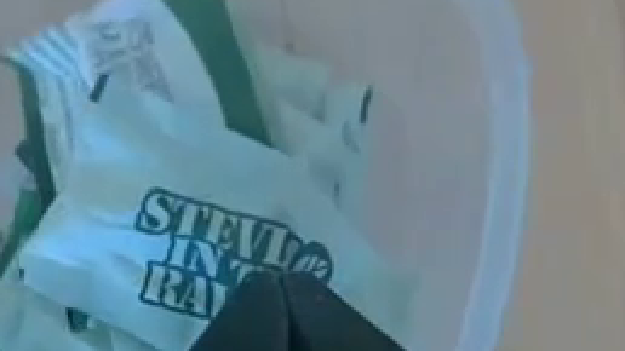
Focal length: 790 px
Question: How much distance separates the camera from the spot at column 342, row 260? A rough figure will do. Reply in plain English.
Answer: By my estimate, the spot at column 342, row 260 is 11cm from the camera.

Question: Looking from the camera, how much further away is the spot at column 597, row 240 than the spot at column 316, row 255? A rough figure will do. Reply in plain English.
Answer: Compared with the spot at column 316, row 255, the spot at column 597, row 240 is farther from the lens by 6cm.

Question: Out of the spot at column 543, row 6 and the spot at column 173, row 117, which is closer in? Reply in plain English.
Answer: Looking at the spot at column 543, row 6 and the spot at column 173, row 117, the camera sits closer to the spot at column 173, row 117.

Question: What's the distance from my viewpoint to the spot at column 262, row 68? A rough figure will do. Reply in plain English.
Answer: The camera's distance to the spot at column 262, row 68 comes out to 13cm.

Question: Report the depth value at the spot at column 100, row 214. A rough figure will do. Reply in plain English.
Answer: The distance between the lens and the spot at column 100, row 214 is 11cm.

